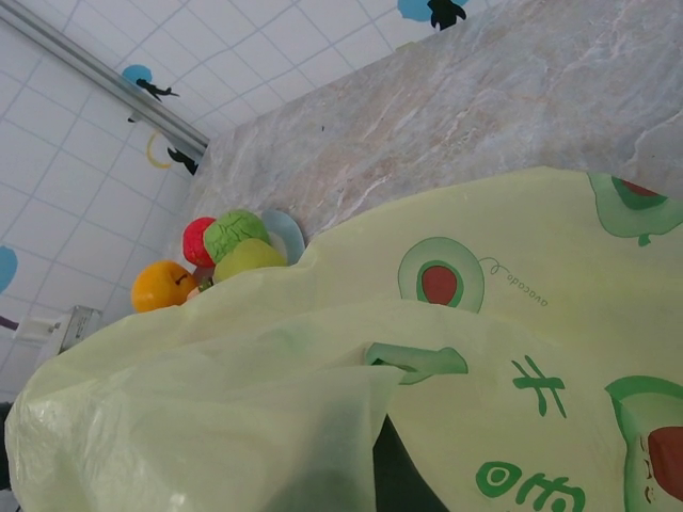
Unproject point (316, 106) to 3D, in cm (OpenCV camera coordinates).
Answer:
(-4.1, -21.3, 59.1)

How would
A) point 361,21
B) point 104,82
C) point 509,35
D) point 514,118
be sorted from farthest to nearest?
point 104,82
point 361,21
point 509,35
point 514,118

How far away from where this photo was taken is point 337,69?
59.8cm

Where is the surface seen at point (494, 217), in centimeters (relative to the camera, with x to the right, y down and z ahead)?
(7.7, -2.0, 21.5)

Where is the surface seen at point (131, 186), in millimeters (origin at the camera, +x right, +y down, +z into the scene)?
(-398, -131, 773)

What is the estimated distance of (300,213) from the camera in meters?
0.496

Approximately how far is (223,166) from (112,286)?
293 millimetres

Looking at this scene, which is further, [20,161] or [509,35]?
[20,161]

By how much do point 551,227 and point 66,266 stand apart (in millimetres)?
746

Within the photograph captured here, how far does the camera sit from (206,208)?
68.7cm

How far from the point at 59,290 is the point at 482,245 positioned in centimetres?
71.8

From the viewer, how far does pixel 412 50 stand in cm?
49.2

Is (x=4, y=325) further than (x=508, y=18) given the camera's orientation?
Yes

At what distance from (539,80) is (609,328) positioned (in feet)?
0.767

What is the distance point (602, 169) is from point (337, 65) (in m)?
0.421

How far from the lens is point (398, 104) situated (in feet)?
1.519

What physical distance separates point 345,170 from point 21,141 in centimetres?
54.8

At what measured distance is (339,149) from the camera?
500 millimetres

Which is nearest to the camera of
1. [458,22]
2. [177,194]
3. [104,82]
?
[458,22]

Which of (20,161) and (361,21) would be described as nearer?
(361,21)

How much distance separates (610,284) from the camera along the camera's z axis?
207 mm

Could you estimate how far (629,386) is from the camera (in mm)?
194

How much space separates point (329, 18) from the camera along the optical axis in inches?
20.66
